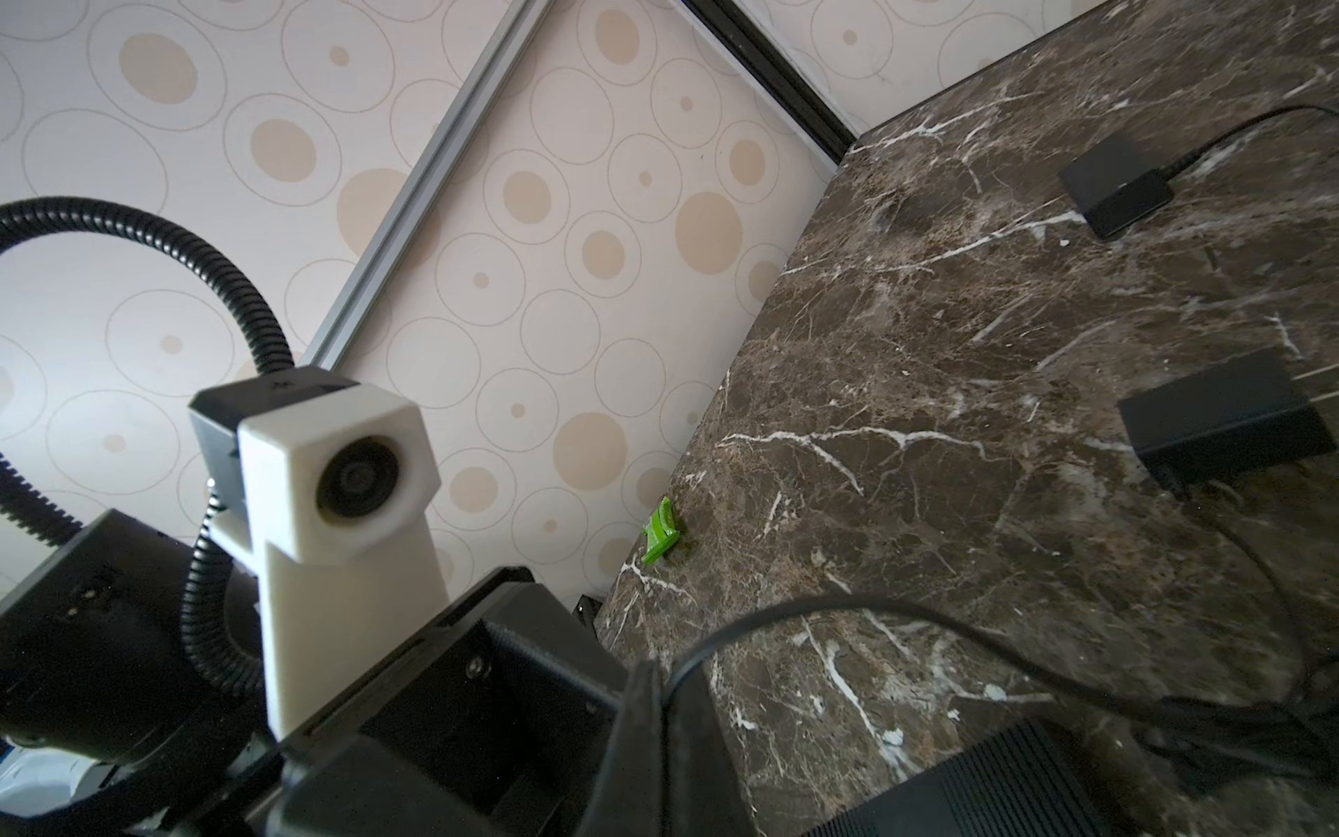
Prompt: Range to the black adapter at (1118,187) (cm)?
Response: 26.4

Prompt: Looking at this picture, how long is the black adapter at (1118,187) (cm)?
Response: 5.2

